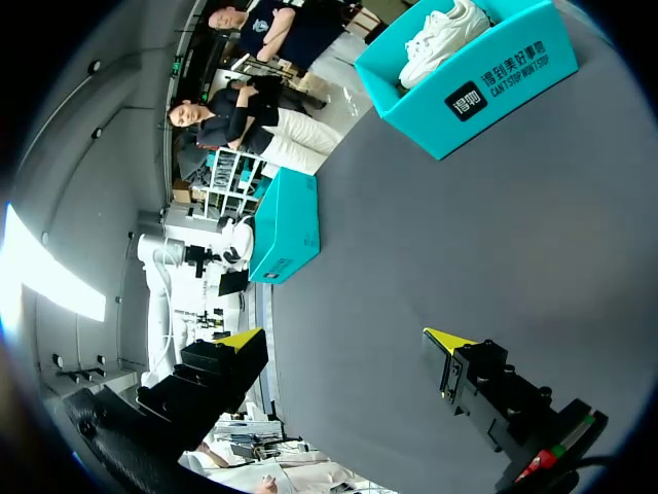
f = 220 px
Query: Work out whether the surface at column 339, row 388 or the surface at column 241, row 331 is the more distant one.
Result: the surface at column 241, row 331
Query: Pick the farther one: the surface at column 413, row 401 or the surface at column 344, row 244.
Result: the surface at column 344, row 244
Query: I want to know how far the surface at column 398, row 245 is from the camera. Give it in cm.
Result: approx. 38.9 centimeters
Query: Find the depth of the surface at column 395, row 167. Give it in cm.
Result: approx. 42.1 centimeters
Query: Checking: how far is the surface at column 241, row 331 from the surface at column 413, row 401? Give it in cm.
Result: approx. 184.9 centimeters
